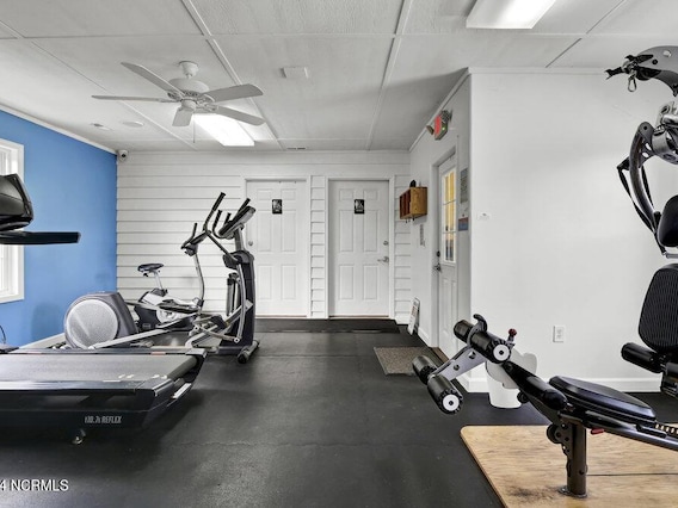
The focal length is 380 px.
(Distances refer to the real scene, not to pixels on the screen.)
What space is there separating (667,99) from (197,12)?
3428 millimetres

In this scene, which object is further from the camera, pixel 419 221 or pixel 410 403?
pixel 419 221

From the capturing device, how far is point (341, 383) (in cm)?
316

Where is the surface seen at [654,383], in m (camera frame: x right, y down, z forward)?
(2.50, 1.02, 2.97)

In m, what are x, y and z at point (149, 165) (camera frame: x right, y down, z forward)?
(-2.75, -1.30, 5.56)

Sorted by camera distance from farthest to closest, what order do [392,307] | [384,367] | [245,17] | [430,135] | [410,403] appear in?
1. [392,307]
2. [430,135]
3. [384,367]
4. [410,403]
5. [245,17]

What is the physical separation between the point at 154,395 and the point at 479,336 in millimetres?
1815

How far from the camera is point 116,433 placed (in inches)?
91.4

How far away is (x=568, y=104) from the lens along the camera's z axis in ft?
9.58

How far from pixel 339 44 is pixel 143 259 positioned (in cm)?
441

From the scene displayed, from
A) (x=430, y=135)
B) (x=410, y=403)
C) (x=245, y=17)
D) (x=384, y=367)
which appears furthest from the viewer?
(x=430, y=135)

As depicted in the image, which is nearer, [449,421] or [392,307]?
[449,421]

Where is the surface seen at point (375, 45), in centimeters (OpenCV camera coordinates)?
(25, -143, 259)

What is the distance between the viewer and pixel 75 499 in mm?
1748

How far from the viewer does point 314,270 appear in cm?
561

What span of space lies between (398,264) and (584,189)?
2.91 m

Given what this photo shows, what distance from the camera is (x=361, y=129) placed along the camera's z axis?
4524 millimetres

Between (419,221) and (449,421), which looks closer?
(449,421)

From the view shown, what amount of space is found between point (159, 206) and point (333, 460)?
4.74 m

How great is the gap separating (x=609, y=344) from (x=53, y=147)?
232 inches

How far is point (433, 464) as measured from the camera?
78.7 inches

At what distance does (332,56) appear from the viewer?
2749 millimetres

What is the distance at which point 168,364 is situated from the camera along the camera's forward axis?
2705mm
